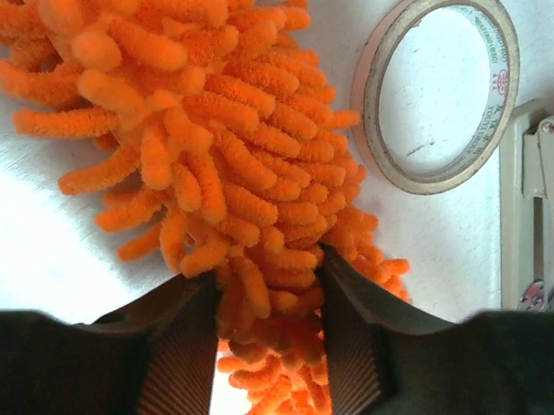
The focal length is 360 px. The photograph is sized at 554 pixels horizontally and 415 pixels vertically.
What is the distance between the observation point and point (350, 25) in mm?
146

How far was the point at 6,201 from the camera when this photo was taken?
11.8 cm

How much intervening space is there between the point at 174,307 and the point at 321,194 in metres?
0.057

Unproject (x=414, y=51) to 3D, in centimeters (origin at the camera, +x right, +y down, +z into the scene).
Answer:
(6.2, -7.0, 16.1)

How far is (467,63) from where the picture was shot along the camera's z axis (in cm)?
17.5

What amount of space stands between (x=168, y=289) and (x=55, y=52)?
0.072m

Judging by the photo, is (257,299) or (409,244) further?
(409,244)

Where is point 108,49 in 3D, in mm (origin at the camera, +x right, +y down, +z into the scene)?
(-40, -37, 83)

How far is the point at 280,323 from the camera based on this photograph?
116 mm

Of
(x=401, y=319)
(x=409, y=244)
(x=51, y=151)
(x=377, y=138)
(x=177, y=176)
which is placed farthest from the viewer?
(x=409, y=244)

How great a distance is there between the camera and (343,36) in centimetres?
14.6

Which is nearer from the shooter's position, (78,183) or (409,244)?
(78,183)

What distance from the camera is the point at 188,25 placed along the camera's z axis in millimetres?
93

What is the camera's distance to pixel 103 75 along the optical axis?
3.40 inches

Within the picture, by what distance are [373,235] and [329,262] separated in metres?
0.074

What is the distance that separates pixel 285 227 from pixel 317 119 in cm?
3.6

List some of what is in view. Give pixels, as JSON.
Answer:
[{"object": "orange strands", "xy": [228, 172]}]

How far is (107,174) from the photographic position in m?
0.102
